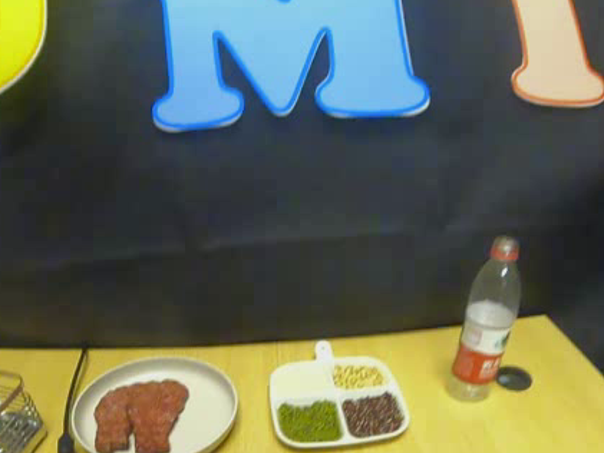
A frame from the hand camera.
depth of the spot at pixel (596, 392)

The spot at pixel (596, 392) sits about 53.1 cm away.

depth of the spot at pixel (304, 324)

The spot at pixel (304, 324) sits about 68.7 cm away.

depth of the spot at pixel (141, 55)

The spot at pixel (141, 55) sits about 52.2 cm away.

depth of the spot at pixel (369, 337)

The spot at pixel (369, 337) sits about 70.6 cm away.

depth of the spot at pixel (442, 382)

The spot at pixel (442, 382) sits about 58.9 cm away.

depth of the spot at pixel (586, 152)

The spot at pixel (586, 152) sits about 62.3 cm away.

